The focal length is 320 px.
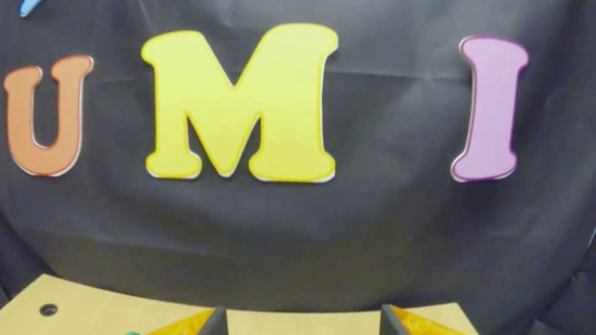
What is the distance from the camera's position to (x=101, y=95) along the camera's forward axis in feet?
1.748

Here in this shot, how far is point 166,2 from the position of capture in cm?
50.6

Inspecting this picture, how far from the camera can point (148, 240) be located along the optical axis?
0.586 metres

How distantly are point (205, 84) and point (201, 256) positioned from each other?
0.379 meters

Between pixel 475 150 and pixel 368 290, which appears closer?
pixel 475 150

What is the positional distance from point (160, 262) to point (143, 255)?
0.041 meters

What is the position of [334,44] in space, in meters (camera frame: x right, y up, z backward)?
(0.063, 0.244, -0.508)

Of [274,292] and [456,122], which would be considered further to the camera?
[274,292]

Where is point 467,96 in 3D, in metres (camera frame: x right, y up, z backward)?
(0.308, 0.151, -0.502)

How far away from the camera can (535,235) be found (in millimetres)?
561

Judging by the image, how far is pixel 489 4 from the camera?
469 millimetres

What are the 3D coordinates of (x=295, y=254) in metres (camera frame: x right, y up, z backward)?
(-0.006, -0.190, -0.586)

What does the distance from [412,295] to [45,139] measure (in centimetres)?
92.9

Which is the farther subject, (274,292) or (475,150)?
(274,292)

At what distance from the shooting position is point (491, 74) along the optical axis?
1.596ft

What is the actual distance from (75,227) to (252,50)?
580 mm

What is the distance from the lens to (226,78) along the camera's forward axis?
20.73 inches

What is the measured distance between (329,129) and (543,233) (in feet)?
1.908

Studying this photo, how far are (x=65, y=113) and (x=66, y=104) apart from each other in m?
0.022

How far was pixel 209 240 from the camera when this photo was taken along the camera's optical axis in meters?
0.582

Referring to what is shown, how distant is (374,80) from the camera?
515 mm
